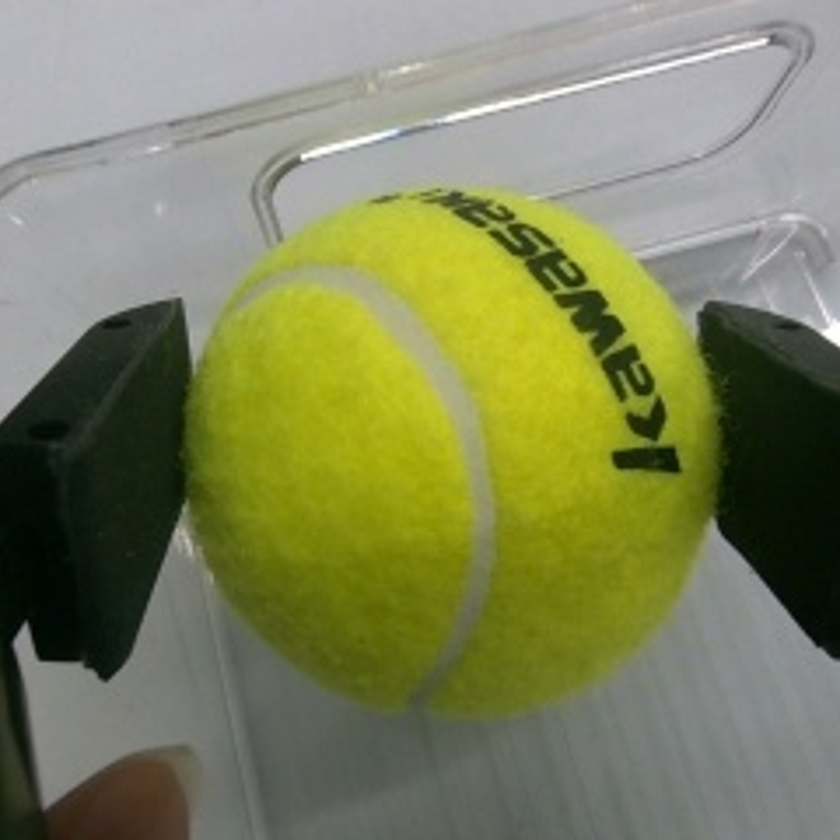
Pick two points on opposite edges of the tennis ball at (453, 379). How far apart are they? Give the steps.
Physical size ~ 5.3 cm
Edge pixels: (453, 190), (453, 712)
Size in pixels = 712 - 190 = 522 px
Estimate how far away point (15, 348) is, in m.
0.163
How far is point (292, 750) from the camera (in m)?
0.138
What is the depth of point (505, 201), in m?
0.077
